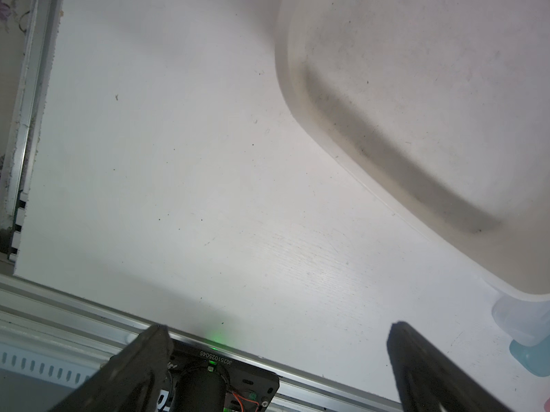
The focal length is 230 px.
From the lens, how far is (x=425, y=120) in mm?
236

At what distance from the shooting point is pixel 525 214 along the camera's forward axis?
26.8 cm

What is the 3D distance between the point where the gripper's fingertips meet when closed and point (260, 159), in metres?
0.177

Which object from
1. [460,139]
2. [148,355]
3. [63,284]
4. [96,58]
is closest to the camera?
[148,355]

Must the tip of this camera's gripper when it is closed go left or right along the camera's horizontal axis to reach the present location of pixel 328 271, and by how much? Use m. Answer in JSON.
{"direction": "right", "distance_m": 0.064}

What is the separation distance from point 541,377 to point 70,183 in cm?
69.6

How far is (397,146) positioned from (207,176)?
205 millimetres

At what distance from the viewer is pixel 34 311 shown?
28.6 centimetres

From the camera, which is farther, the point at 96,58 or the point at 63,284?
the point at 63,284

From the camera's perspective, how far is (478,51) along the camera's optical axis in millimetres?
219

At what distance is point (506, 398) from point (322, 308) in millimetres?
358

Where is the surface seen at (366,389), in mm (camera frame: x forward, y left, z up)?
(347, -139, -259)

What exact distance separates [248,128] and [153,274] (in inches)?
7.62

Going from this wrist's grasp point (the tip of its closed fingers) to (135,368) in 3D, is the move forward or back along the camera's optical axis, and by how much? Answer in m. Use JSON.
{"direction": "back", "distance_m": 0.020}

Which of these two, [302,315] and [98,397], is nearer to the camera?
[98,397]

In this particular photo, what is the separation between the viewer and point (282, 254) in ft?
0.907

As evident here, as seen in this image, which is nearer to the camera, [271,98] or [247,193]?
[271,98]

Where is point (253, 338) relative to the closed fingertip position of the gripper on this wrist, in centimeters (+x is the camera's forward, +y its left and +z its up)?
(21.5, 3.1, -11.5)

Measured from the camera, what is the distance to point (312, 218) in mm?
265

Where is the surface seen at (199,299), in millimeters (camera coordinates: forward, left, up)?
(290, 93, -108)

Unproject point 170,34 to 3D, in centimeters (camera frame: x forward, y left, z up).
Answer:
(21.0, 9.4, 14.5)

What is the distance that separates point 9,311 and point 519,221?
0.619 m

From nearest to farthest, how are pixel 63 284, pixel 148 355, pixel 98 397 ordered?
pixel 98 397 → pixel 148 355 → pixel 63 284

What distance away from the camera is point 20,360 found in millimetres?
301

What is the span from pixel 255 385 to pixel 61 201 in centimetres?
31.7

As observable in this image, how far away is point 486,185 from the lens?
0.257 metres

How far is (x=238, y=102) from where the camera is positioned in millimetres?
227
